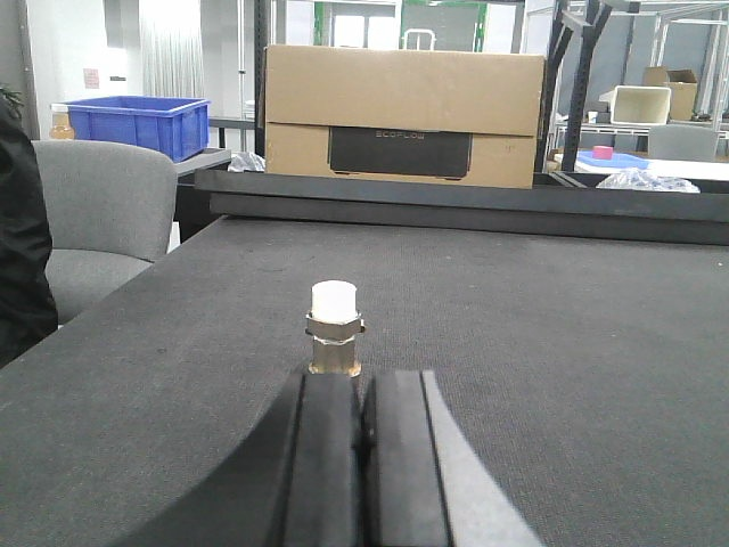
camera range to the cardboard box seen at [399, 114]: 89 cm
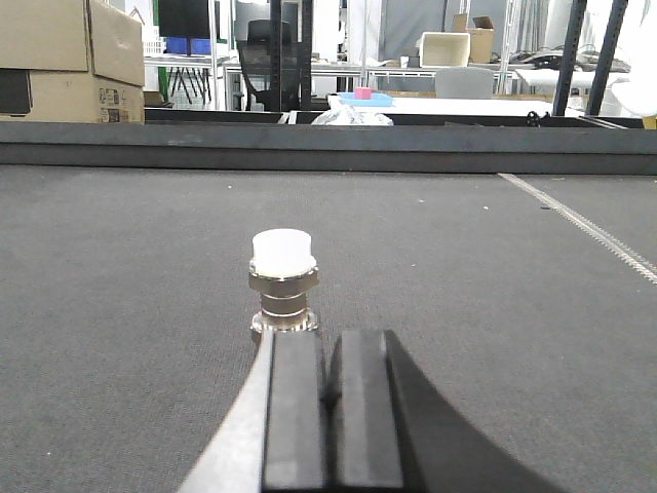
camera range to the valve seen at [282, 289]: 35 cm
